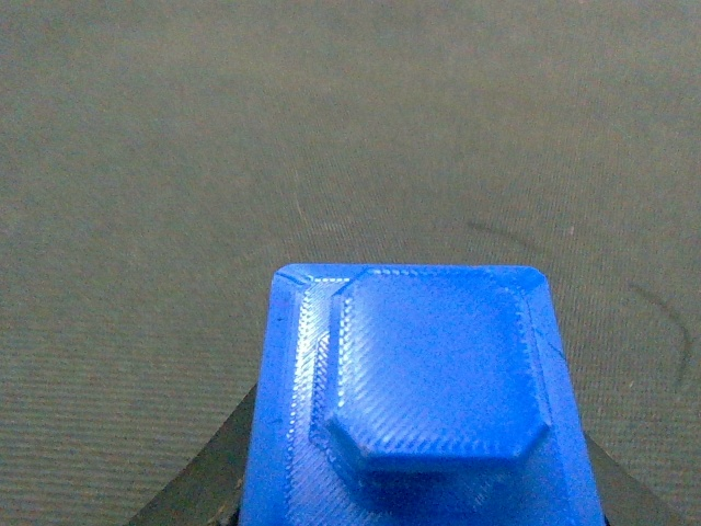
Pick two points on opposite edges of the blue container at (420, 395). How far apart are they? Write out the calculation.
Physical size ~ 4.6 cm
Endpoints: (257, 395), (573, 395)
Size in the image = 573 - 257 = 316 px
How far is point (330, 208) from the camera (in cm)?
21.2
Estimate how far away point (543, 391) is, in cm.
6.0
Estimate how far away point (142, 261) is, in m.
0.193
